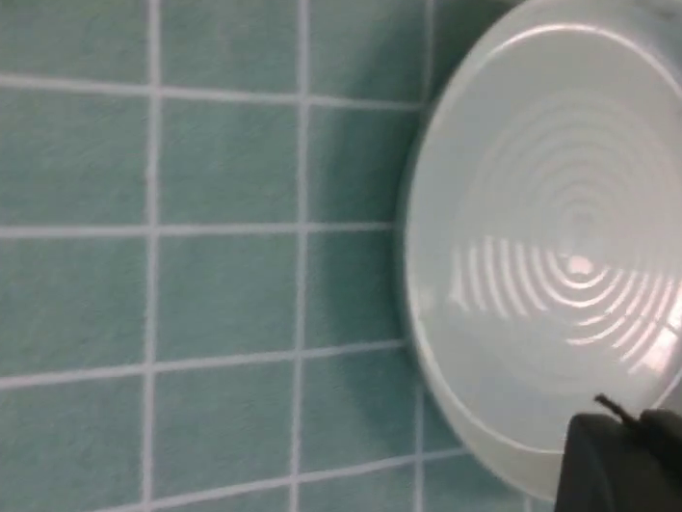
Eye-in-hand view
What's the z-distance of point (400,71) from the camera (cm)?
30.7cm.

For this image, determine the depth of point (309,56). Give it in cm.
28.5cm.

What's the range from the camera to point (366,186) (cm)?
29.9cm.

